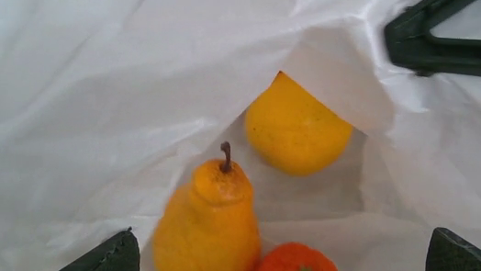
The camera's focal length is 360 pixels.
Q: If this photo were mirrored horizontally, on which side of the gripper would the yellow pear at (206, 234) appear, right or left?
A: Right
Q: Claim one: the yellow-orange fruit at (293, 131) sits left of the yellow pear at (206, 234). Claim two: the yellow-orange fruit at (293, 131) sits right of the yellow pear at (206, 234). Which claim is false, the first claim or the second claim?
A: The first claim
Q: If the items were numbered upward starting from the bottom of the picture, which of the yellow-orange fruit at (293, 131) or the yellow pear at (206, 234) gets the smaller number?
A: The yellow pear
